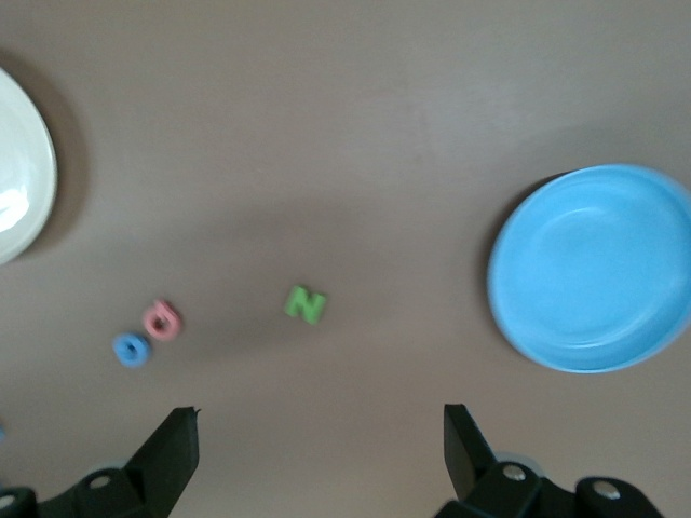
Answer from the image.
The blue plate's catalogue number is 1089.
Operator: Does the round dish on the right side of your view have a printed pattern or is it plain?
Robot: Plain, with no printed pattern
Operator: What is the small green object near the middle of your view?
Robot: It is a green letter N.
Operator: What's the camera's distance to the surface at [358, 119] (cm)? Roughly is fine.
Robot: 38 cm.
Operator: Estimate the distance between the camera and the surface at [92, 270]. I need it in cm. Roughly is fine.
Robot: 41 cm.
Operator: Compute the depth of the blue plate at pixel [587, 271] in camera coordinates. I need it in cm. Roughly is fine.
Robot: 40 cm.
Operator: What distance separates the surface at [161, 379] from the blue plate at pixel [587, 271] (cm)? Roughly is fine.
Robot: 44 cm.
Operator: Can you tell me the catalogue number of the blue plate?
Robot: 1089
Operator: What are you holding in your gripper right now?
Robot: Nothing
